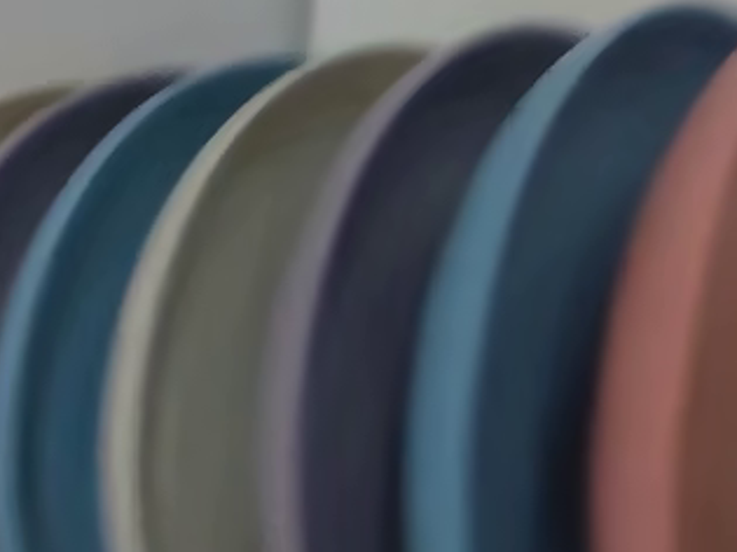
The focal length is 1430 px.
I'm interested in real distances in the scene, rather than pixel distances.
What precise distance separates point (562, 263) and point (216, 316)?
0.254ft

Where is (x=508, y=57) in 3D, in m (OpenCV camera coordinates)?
(0.031, -0.048, 0.311)

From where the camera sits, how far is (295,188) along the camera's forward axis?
32.3 cm

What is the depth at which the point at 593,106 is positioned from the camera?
27.2 cm

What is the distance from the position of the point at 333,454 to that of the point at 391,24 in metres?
0.29

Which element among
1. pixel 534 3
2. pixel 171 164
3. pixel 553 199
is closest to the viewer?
pixel 553 199

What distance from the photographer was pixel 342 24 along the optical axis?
539 millimetres

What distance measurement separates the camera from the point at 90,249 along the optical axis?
0.32m

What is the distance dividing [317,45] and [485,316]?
1.043ft

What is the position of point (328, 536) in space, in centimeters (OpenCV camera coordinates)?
(-0.7, 4.8, 26.1)

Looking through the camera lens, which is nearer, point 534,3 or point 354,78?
point 354,78

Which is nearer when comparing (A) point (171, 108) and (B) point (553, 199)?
(B) point (553, 199)

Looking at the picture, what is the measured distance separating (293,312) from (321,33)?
0.30 m

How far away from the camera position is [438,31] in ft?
1.68

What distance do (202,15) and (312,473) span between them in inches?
12.22

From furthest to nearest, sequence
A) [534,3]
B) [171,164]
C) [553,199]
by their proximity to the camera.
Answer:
[534,3]
[171,164]
[553,199]

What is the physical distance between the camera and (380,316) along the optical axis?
10.91 inches

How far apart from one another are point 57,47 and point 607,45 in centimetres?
26.3

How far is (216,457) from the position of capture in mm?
295

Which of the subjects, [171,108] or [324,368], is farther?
[171,108]

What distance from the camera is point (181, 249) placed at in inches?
11.59

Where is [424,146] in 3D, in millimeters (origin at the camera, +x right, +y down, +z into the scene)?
(12, -27, 295)

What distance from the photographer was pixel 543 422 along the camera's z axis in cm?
25.7
